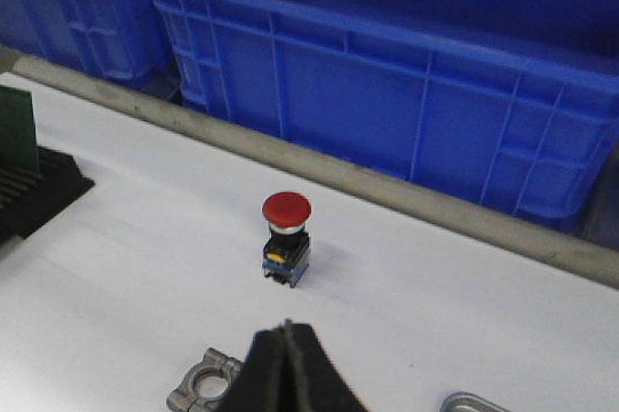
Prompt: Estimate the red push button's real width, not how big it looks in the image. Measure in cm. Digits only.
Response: 3.8

